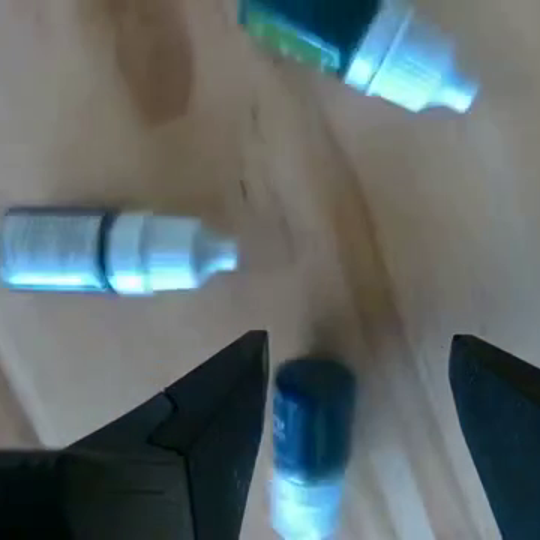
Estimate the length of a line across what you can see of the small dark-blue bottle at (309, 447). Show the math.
Physical size ≈ 1.8 cm
Endpoints: (273, 447), (349, 448)
Apparent size = √((349 − 273)² + (448 − 447)²) = 76 px
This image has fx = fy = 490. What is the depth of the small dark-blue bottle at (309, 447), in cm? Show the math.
Distance = focal length × physical size / apparent size = 490 × 1.8 / 76 = 11.6 cm
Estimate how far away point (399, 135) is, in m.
0.110
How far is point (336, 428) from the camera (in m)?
0.113
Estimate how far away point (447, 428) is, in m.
0.126
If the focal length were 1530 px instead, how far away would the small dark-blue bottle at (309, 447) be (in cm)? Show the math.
Distance = focal length × physical size / apparent size = 1530 × 1.8 / 76 = 36.2 cm
